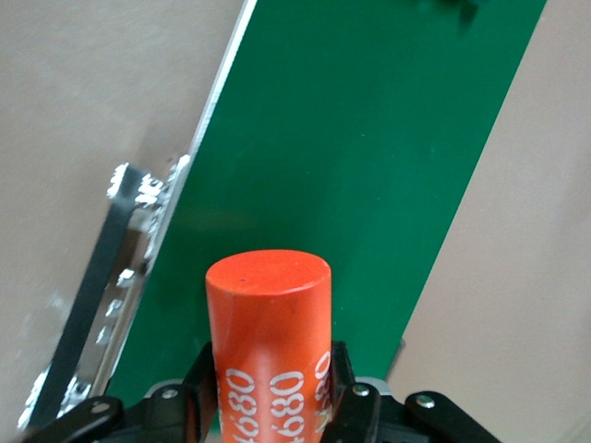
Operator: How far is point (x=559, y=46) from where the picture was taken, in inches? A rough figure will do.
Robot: about 12 inches
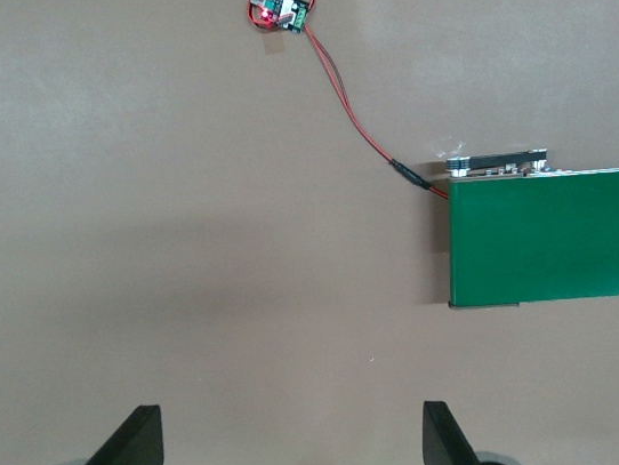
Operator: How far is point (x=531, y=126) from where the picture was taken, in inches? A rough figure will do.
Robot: about 21 inches
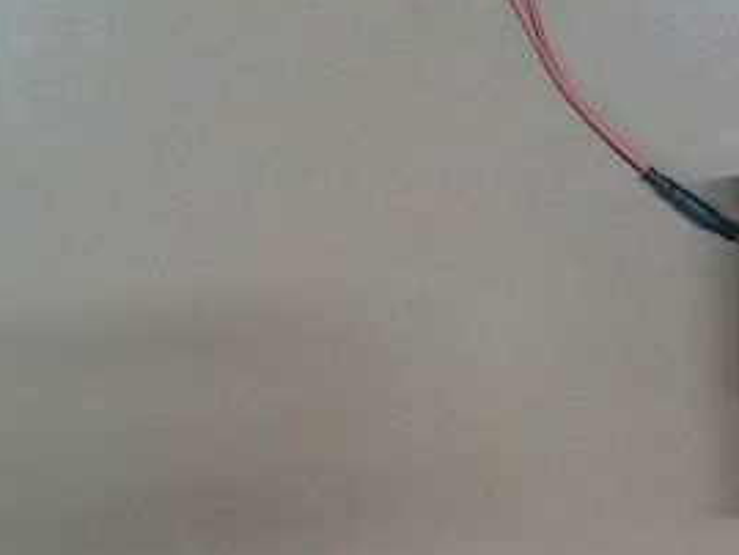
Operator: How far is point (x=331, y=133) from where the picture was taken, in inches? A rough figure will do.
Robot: about 22 inches
